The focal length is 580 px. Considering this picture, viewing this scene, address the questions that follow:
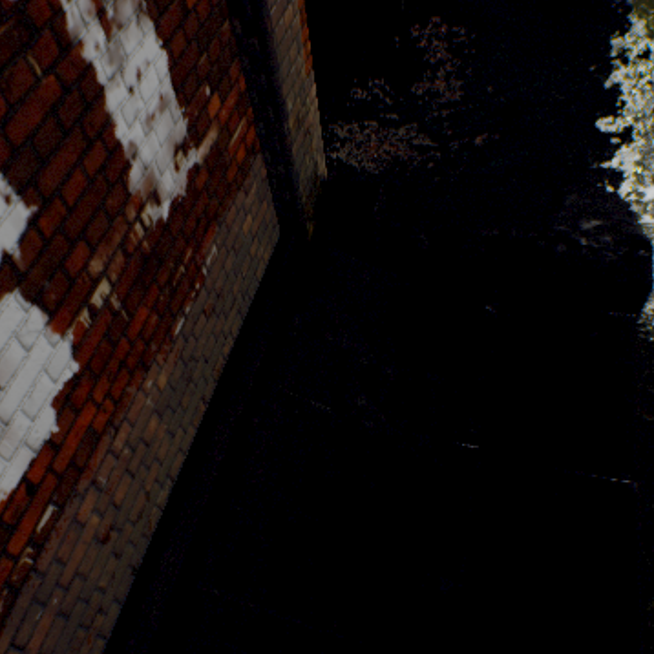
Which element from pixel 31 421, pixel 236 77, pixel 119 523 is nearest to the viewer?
pixel 31 421

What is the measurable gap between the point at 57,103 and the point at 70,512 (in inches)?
56.7

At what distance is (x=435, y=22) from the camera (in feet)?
23.4

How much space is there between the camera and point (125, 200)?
7.46 ft

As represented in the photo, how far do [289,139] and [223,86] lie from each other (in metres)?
0.56

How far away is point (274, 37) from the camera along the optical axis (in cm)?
308

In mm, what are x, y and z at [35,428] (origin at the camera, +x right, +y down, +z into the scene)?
(-998, 349, 1871)

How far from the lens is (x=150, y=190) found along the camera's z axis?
245cm

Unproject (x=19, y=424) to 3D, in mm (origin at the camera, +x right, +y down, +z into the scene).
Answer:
(-1014, 323, 1795)

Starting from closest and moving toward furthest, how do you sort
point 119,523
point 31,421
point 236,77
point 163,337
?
point 31,421 → point 119,523 → point 163,337 → point 236,77

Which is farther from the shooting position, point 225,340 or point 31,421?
point 225,340

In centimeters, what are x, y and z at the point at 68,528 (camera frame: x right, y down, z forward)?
(-99, 78, 208)

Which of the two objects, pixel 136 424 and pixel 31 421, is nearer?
pixel 31 421

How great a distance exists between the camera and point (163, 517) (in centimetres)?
277

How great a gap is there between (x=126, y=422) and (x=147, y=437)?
20 centimetres

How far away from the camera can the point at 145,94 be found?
2.35 m

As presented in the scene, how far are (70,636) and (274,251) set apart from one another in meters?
2.60

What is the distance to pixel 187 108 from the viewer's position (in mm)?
2683

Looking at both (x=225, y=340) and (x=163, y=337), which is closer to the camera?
(x=163, y=337)

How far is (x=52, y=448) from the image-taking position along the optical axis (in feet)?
6.42

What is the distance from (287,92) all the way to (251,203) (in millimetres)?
624

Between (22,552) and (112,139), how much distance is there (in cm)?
152

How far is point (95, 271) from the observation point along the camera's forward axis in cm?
213
